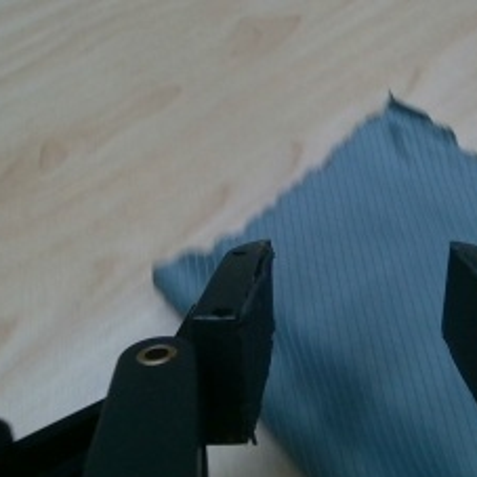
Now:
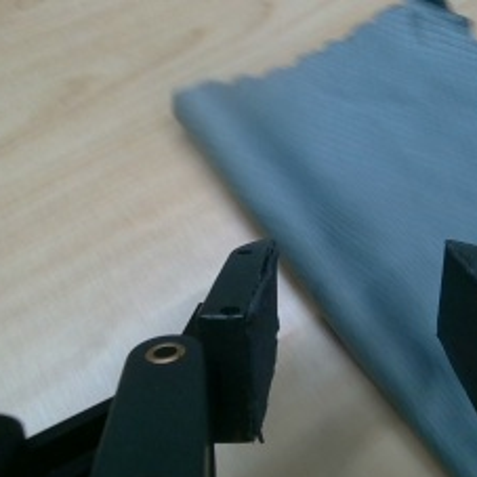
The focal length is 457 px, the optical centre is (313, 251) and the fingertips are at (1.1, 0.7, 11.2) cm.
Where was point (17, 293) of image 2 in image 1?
out of view
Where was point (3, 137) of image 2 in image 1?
[30, 343]
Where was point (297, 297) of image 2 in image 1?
out of view
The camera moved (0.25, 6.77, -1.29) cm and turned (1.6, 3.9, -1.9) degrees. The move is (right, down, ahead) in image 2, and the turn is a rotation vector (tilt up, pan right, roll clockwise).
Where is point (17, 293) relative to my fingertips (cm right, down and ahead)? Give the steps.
In image 1: out of view, so can't triangulate
Depth ≈ 12.3 cm
Right of the camera = (x − centre x) × depth / focal length = (17 − 313) × 12.3 / 457 = -8.0 cm
Down from the camera = (y − centre y) × depth / focal length = (293 − 251) × 12.3 / 457 = 1.1 cm
Offset = (right, down, depth) − fingertips = (-8.0, 1.1, 12.3) − (1.1, 0.7, 11.2) = (-9.1, 0.4, 1.1) cm
If I closed now, would that point be between the fingertips? no
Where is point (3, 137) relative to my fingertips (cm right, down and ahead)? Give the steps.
In image 1: (30, 343)
Lens distortion: small
With the camera's turn undone = (30, 343) rotated by (-1.6, -3.9, 1.9) degrees = (-20, 351)
Parallax in y = 351 − 137 = 214 px
Pixels from centre = 351 − 251 = 100 px
Depth = (focal length × move down − pixels from centre × move ahead) / parallax = (457 × 6.77 − 100 × (-1.29)) / 214 = (3093.89 − (-129)) / 214 = 3222.89 / 214 = 15.1 cm
Right of the camera = (x − centre x) × depth / focal length = (3 − 313) × 15.1 / 457 = -10.2 cm
Down from the camera = (y − centre y) × depth / focal length = (137 − 251) × 15.1 / 457 = -3.8 cm
Offset = (right, down, depth) − fingertips = (-10.2, -3.8, 15.1) − (1.1, 0.7, 11.2) = (-11.3, -4.5, 3.9) cm
If I closed now, would that point be between the fingertips? no
